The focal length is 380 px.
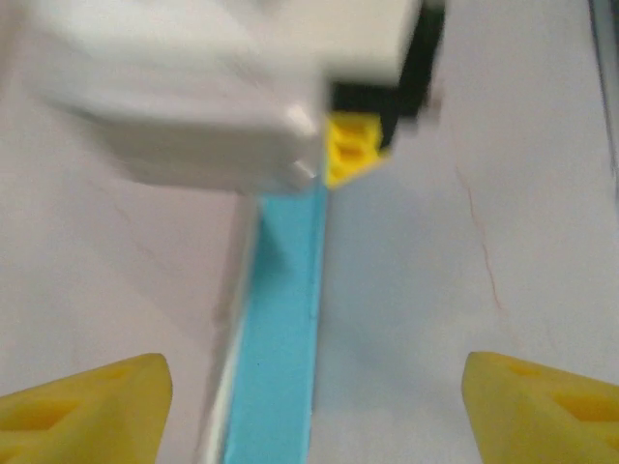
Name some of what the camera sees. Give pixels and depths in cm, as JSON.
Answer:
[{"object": "box", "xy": [280, 338], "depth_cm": 12.6}]

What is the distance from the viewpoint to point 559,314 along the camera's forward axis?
208mm

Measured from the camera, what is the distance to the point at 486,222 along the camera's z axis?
23.6 centimetres

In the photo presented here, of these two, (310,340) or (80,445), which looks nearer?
(80,445)

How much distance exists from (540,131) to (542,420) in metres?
0.23

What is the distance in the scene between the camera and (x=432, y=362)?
226 millimetres

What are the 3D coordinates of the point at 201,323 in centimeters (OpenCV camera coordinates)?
(-8.6, 7.3, 30.0)

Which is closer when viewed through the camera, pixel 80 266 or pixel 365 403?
pixel 365 403

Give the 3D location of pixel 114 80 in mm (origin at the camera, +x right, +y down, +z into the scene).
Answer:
(-26, -20, 50)

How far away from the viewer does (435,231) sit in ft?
0.81

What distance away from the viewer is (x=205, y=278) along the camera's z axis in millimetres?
310

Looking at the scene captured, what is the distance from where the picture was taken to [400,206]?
261 millimetres

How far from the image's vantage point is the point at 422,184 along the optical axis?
0.26 m

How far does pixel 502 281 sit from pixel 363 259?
0.09 m

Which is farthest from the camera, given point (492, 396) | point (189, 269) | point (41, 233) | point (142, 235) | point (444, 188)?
point (41, 233)

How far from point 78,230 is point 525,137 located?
410 mm

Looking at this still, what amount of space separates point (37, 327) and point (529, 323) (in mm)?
431

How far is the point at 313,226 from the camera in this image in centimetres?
13.6
